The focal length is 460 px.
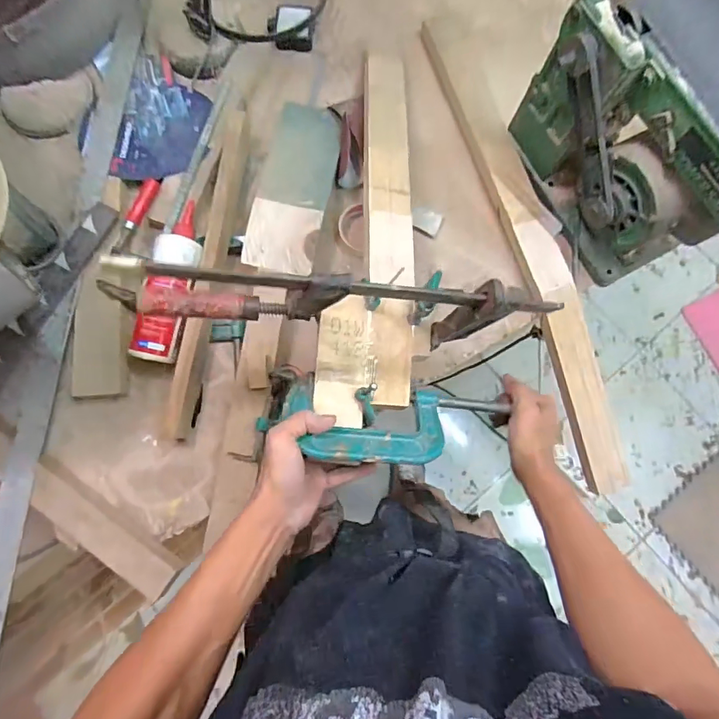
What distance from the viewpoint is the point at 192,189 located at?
27.85 inches

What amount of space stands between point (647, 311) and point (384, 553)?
4.383 feet

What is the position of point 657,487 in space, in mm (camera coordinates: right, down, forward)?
(863, 369, 1327)

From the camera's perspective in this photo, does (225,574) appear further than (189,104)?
No

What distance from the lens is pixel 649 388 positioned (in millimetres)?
1367

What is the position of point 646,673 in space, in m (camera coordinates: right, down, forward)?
(0.227, 0.248, 0.362)

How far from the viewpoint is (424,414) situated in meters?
0.508

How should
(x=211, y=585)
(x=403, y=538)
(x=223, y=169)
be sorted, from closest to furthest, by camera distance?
(x=211, y=585)
(x=403, y=538)
(x=223, y=169)

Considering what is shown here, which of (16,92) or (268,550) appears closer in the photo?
(268,550)

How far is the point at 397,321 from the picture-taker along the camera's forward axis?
0.525 metres

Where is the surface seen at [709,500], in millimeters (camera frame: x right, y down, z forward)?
(1011, 408, 1326)

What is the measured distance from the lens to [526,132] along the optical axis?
701 millimetres

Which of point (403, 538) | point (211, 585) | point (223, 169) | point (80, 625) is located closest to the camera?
point (211, 585)

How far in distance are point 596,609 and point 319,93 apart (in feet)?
2.648

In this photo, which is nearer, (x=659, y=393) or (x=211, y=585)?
(x=211, y=585)

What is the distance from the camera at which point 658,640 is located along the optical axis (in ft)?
1.224

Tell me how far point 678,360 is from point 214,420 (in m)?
1.379

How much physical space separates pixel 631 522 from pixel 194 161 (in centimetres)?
142.5

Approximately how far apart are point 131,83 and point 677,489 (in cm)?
163.8

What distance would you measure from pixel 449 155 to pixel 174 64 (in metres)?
0.477

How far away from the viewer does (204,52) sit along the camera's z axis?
2.497 ft

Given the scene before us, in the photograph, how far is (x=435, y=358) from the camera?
697mm

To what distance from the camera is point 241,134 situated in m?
0.703
